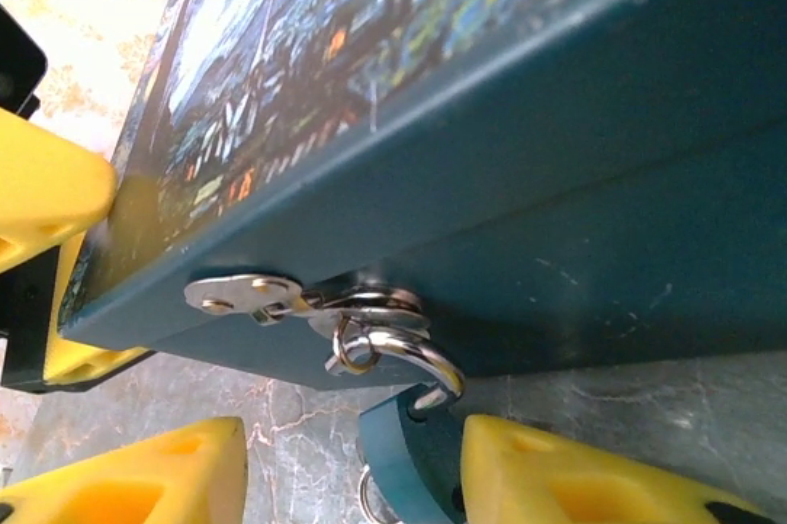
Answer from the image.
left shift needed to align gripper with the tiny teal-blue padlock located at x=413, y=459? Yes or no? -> no
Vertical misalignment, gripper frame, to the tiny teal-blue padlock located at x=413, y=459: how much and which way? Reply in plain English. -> Should be 17 mm down.
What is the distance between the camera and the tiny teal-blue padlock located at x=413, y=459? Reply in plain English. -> Somewhere near 111 mm.
